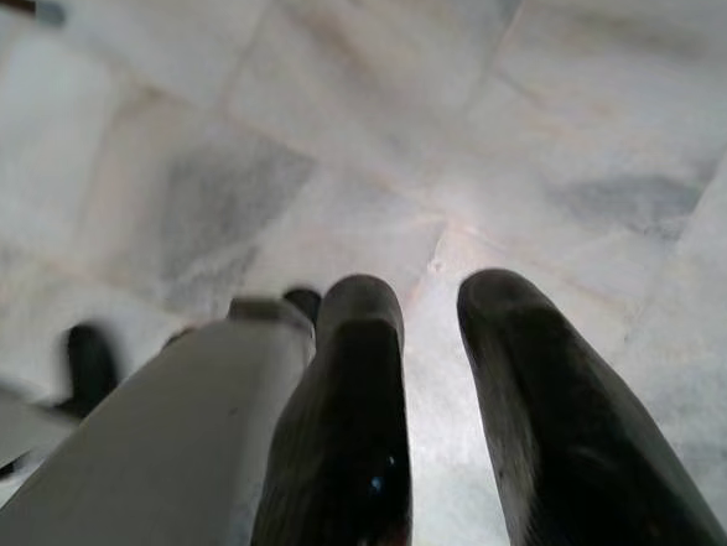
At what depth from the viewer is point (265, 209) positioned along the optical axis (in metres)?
0.62

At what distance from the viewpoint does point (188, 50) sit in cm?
61.1

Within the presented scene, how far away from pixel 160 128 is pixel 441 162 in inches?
13.85

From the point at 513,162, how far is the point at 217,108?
0.37 m

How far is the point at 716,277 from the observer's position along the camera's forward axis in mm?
631

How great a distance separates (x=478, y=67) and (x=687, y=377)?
479mm

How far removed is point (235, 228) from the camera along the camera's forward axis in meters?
0.63

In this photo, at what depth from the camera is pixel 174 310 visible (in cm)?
63.6

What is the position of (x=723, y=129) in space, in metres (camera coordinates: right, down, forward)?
(0.453, -0.181, 0.619)

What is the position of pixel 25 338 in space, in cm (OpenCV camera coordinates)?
(-43.4, 8.4, 63.9)

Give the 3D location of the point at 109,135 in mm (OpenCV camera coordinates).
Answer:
(-316, -171, 620)

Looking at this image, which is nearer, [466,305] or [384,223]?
[466,305]

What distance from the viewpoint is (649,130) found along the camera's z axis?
61.6 centimetres

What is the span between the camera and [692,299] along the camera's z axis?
633mm

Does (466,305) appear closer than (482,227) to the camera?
Yes

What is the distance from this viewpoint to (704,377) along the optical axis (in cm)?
63.9

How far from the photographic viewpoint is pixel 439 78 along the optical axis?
0.61 meters

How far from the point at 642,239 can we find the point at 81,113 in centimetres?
72.2

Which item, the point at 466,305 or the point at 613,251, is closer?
the point at 466,305

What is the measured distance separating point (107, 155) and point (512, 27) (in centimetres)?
52.5

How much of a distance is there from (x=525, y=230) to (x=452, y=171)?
11.9 centimetres
